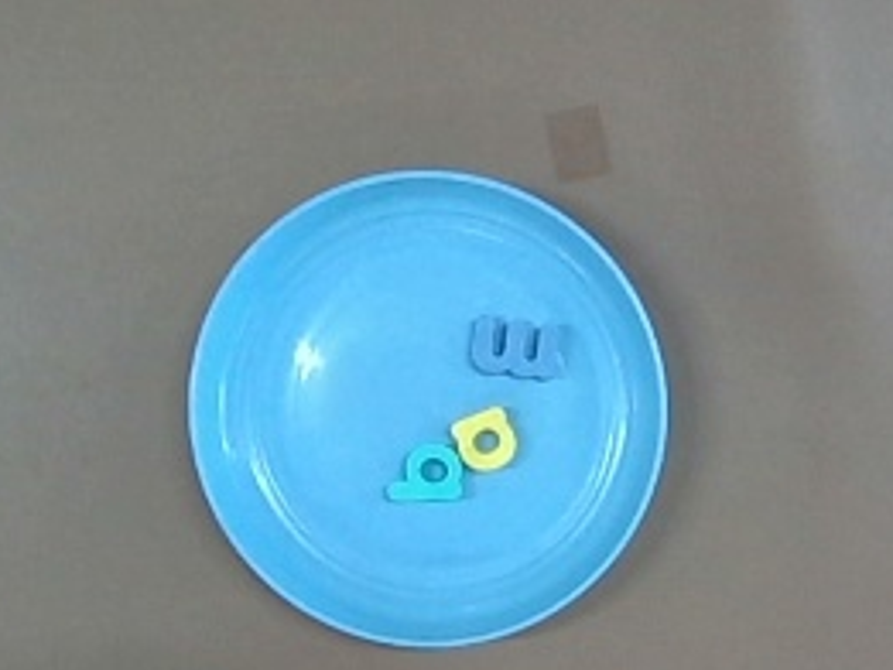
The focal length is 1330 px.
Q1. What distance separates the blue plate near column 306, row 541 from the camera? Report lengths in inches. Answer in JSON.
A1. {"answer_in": 22.4}

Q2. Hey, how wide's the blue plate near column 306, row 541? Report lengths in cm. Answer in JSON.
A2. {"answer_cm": 20.0}

